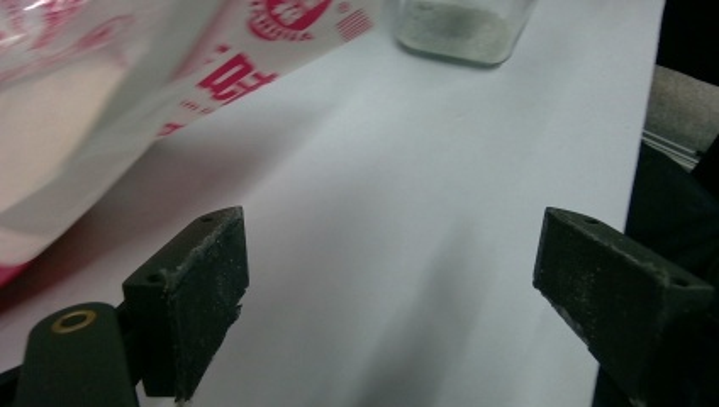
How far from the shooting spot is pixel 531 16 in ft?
0.901

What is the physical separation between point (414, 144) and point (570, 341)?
107 mm

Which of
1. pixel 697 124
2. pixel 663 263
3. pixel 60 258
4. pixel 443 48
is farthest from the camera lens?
pixel 697 124

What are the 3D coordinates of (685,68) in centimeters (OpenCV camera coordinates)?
(104.5, -43.2, 117.0)

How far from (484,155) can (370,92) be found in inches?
2.78

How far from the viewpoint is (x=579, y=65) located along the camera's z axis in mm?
242

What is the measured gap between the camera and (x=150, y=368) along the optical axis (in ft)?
0.214

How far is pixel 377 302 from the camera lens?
13.7 cm

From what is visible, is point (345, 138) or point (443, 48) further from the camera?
point (443, 48)

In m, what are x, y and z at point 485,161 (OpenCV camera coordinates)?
(0.063, -0.021, 0.183)

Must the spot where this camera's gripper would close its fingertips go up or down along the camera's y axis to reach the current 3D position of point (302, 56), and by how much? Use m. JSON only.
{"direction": "up", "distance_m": 0.057}

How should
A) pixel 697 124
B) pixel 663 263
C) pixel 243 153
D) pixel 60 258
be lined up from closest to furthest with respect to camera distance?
pixel 663 263 → pixel 60 258 → pixel 243 153 → pixel 697 124

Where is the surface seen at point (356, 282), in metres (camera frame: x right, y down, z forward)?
(-0.001, 0.030, 0.141)

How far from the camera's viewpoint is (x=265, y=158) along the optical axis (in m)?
0.170

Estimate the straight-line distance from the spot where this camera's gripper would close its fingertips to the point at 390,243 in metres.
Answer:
0.039

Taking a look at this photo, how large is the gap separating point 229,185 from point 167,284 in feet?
0.335

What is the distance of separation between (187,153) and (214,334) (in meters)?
0.115

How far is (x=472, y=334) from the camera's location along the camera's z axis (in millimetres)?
134

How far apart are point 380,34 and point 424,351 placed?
0.647 feet

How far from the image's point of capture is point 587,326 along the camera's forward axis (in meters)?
0.078

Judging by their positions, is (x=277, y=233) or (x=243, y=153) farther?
(x=243, y=153)

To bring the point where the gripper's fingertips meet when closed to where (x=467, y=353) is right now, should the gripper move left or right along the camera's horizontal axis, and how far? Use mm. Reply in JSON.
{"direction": "right", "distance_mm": 29}

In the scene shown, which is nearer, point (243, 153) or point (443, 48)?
point (243, 153)

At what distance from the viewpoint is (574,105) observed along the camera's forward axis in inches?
8.52

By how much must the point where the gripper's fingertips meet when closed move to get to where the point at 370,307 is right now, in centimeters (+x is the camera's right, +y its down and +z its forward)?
(-0.6, 3.1, 2.2)

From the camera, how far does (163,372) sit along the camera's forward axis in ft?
0.214

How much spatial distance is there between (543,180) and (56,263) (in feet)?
0.684
